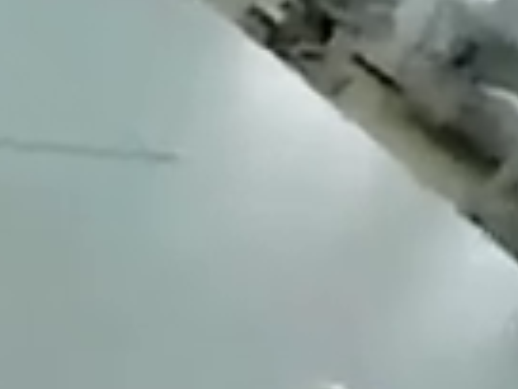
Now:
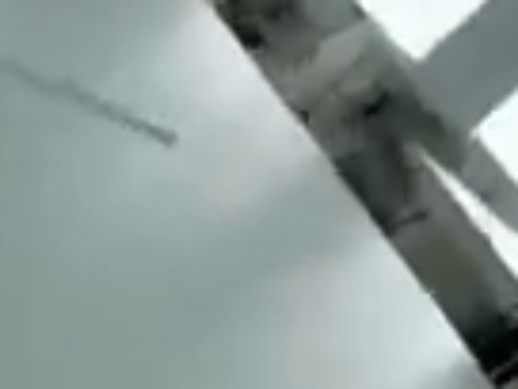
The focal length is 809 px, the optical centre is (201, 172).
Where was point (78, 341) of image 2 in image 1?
[93, 329]
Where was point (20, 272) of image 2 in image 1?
[45, 292]
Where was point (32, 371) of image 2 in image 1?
[55, 354]
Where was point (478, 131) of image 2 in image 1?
out of view
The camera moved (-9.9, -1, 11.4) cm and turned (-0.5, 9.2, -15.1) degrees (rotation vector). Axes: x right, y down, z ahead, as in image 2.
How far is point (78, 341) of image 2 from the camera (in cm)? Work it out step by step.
Match in image 1: (93, 329)
Lens distortion: small
With the camera's turn undone = (93, 329) rotated by (0.5, -9.2, 15.1) degrees = (-80, 275)
Disparity in x = -80 − 78 = -158 px
Pixels from centre = -80 − 201 = -281 px
Depth = (focal length × move right − pixels from centre × move ahead) / disparity = (809 × (-9.9) − (-281) × 11.4) / (-158) = (-8009.1 − (-3203.4)) / (-158) = -4805.7 / (-158) = 30.4 cm
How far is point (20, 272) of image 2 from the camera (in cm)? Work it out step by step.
Match in image 1: (45, 292)
Lens distortion: small
With the camera's turn undone = (45, 292) rotated by (0.5, -9.2, 15.1) degrees = (-120, 226)
Disparity in x = -120 − 20 = -140 px
Pixels from centre = -120 − 201 = -321 px
Depth = (focal length × move right − pixels from centre × move ahead) / disparity = (809 × (-9.9) − (-321) × 11.4) / (-140) = (-8009.1 − (-3659.4)) / (-140) = -4349.7 / (-140) = 31.1 cm
